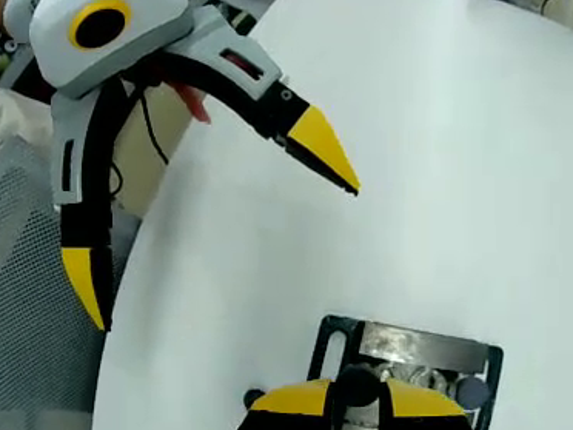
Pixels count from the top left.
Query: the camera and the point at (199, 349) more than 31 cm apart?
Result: no
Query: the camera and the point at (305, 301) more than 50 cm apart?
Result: no
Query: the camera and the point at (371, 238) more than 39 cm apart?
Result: no
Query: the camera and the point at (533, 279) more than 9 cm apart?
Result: yes
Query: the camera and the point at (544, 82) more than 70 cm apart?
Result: no
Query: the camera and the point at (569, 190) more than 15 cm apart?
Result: yes
